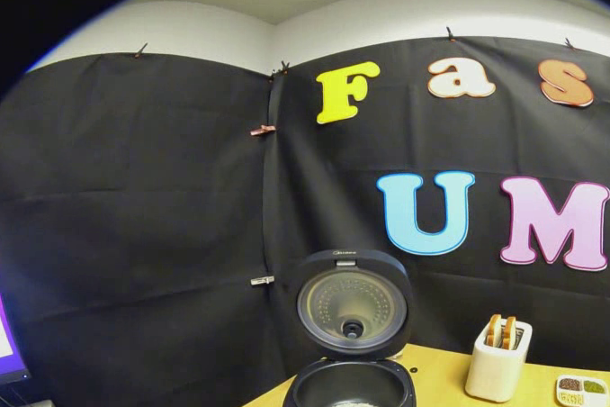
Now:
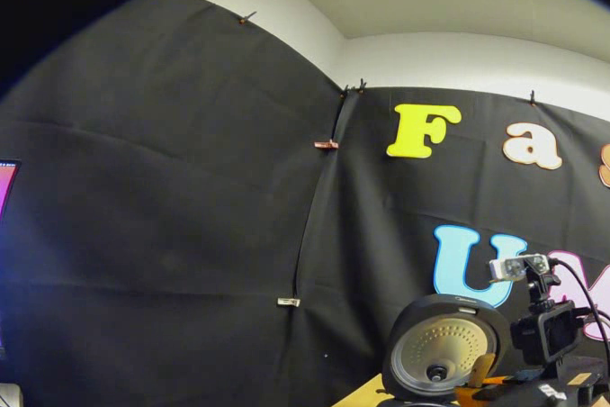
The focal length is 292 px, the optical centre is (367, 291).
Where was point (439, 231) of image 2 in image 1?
[382, 183]
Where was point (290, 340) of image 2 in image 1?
[273, 315]
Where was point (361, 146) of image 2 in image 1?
[295, 121]
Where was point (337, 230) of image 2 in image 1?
[292, 206]
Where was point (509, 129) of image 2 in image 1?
[431, 68]
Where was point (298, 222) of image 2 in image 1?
[252, 208]
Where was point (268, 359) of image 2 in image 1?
[258, 337]
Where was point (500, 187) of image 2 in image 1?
[434, 126]
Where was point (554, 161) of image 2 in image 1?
[486, 88]
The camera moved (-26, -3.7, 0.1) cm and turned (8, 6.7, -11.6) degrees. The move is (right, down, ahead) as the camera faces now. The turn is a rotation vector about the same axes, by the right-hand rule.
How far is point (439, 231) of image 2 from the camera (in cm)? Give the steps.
In image 1: (382, 183)
Lens distortion: too large to triangulate
Depth by eye ≈ 104.6 cm
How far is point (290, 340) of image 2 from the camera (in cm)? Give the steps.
In image 1: (273, 315)
Lens distortion: too large to triangulate
Depth by eye ≈ 117.2 cm
